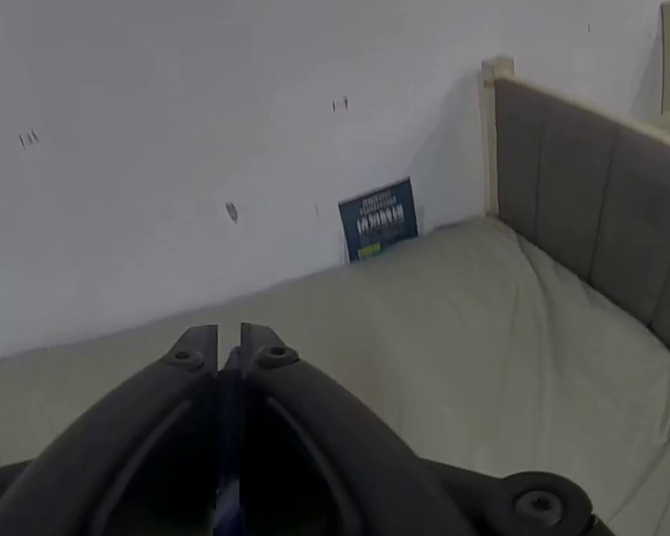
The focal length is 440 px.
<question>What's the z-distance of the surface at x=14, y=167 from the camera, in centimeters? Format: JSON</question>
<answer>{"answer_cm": 65.9}</answer>
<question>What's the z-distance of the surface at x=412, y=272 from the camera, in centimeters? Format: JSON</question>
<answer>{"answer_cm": 88.8}</answer>
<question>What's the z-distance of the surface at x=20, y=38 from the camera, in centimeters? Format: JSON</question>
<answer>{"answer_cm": 53.6}</answer>
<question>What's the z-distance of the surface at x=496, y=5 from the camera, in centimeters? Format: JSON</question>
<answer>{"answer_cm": 82.3}</answer>
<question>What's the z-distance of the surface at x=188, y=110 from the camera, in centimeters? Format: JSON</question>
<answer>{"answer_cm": 72.4}</answer>
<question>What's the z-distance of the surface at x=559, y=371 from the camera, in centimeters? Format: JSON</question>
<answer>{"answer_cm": 61.5}</answer>
